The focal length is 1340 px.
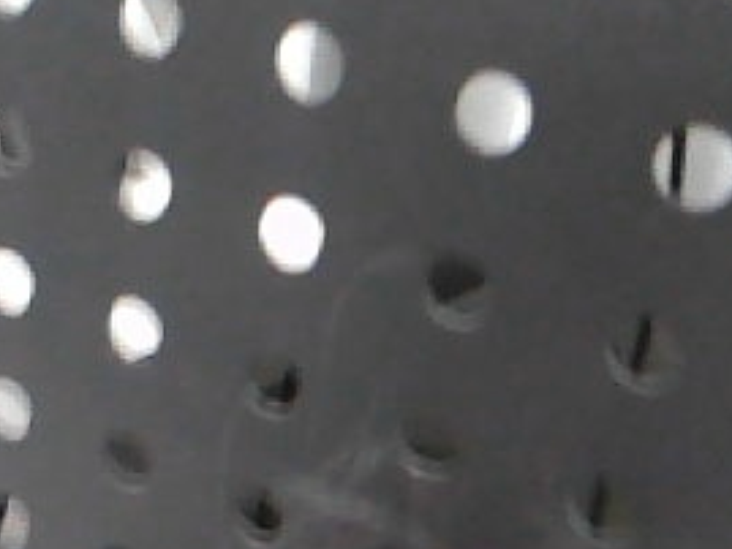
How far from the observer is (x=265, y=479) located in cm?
13.9

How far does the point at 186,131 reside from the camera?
0.129 meters

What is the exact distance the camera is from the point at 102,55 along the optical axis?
0.424 feet

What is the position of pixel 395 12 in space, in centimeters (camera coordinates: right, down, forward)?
(0.2, -2.2, 11.6)

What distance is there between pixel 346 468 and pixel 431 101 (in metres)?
0.039

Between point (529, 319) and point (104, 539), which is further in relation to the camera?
point (104, 539)

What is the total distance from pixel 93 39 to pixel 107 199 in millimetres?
16

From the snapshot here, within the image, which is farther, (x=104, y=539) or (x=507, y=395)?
(x=104, y=539)

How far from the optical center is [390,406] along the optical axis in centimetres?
13.0

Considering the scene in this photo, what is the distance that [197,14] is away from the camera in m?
0.124

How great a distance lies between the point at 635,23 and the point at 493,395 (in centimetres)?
3.6

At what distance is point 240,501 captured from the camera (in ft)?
0.465

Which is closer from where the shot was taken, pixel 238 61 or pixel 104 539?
pixel 238 61

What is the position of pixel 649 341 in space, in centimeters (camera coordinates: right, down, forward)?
(2.4, 0.6, 11.7)

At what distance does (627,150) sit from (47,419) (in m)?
0.073

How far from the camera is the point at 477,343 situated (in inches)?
4.86

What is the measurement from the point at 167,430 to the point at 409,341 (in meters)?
0.032

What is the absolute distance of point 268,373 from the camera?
13.4 cm

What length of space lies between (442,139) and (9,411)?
0.211 ft

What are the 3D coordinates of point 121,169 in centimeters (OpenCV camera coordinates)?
(-2.4, -1.0, 13.3)

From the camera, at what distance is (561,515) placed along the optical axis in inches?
4.97
